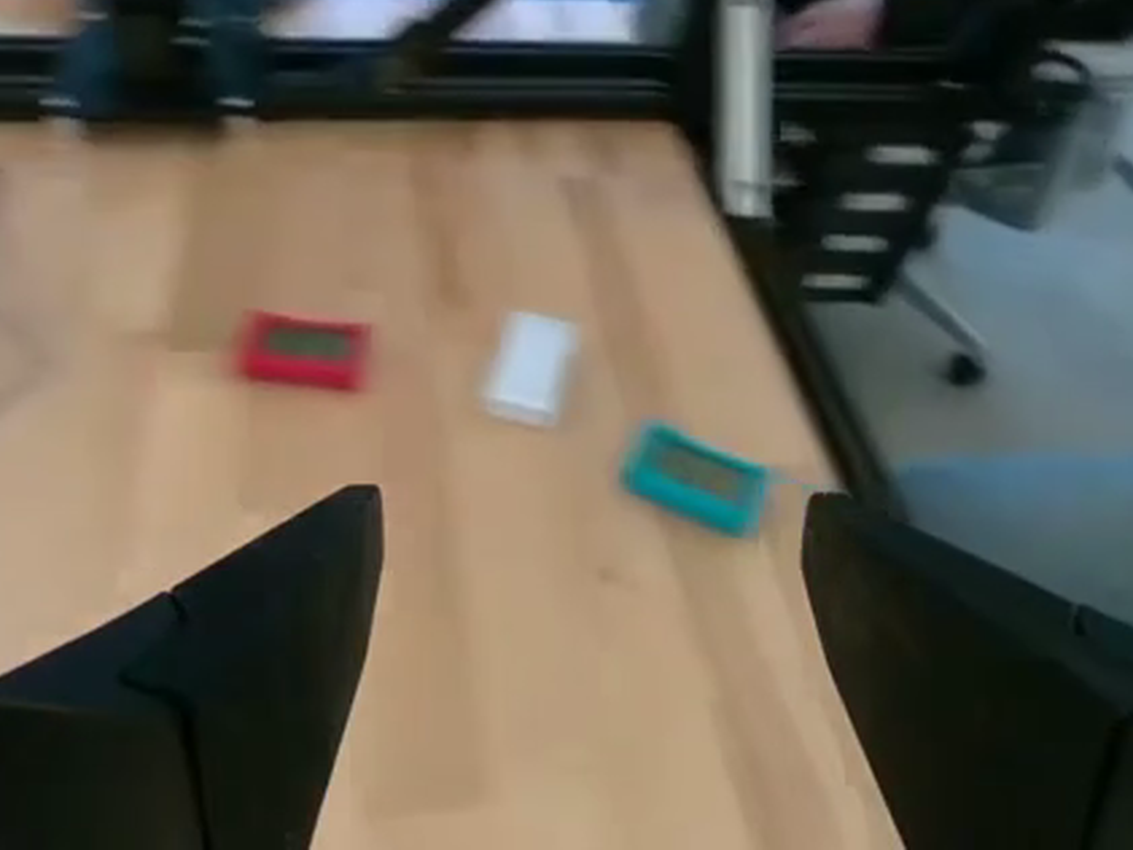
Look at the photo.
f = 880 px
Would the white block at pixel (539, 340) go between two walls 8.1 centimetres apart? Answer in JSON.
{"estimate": true}
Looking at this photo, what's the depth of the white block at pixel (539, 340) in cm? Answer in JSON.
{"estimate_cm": 45.3}
